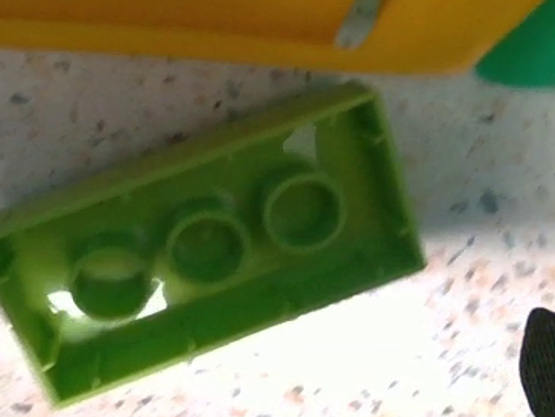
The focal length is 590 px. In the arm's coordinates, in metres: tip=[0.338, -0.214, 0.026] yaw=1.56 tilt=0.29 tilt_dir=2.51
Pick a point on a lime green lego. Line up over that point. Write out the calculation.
Lime green lego: at (201, 256)
Going straight down, the gripper lands at: (234, 326)
Gap right in the image ~ -0.004 m
Gap up in the image ~ 0.011 m
Image right, in the arm's axes = (cos(yaw), sin(yaw)) = (cos(1.56), sin(1.56)) = (0.011, 1.000)
Image up, in the arm's axes = (-sin(yaw), cos(yaw)) = (-1.000, 0.011)
Move = gap right * image right + gap up * image up = -0.004 * (0.011, 1.000) + 0.011 * (-1.000, 0.011) = (-0.011, -0.004) m
New position = tip + move = (0.338, -0.214) + (-0.011, -0.004) = (0.327, -0.218) m
Length of the move = sqrt((-0.011)**2 + (-0.004)**2) = 0.012 m
Lined up to begin with (within 0.02 m)? 0.012 < 0.02, so yes
